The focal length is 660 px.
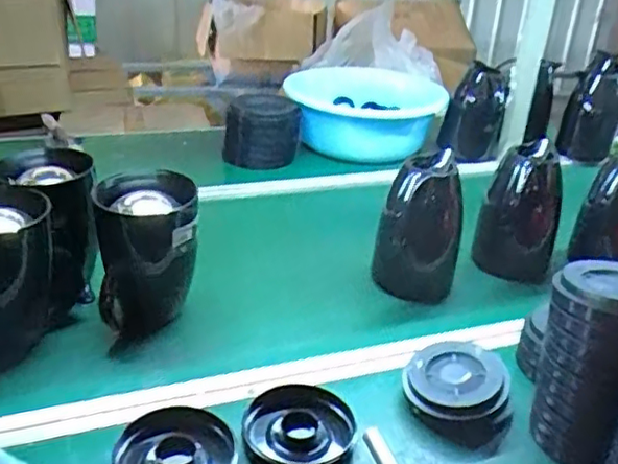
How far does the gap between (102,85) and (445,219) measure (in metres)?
1.255

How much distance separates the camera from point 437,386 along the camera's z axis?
0.789 m

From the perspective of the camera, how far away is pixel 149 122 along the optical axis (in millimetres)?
1882

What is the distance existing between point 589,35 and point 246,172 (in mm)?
974

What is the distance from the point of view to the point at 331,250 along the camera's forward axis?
4.459 ft

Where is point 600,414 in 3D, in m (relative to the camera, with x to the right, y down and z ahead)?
(0.319, 0.199, 0.724)

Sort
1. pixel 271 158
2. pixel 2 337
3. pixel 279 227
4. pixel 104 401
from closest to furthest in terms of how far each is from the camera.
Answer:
pixel 104 401 → pixel 2 337 → pixel 279 227 → pixel 271 158

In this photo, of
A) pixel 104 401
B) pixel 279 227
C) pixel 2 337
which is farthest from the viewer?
pixel 279 227

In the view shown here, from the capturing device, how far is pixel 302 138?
1.493 m

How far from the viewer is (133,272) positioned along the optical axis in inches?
34.43

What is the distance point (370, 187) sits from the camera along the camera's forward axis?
1319 millimetres

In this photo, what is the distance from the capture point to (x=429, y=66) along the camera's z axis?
7.612 ft

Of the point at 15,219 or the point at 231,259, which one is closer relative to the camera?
the point at 15,219

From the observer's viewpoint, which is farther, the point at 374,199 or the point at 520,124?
the point at 520,124

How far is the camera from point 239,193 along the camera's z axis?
1279 mm

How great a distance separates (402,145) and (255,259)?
1.484 feet

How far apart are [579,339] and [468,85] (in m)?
0.939

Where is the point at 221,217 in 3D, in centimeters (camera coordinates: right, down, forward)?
(-16.4, -2.7, 124.9)

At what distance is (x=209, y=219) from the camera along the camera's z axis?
4.066 feet

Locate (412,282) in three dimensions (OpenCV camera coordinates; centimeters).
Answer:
(16.5, 8.1, 105.3)

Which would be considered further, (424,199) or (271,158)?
(271,158)

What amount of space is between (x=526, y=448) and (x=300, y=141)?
0.922 meters

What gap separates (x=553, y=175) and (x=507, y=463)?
0.507 metres
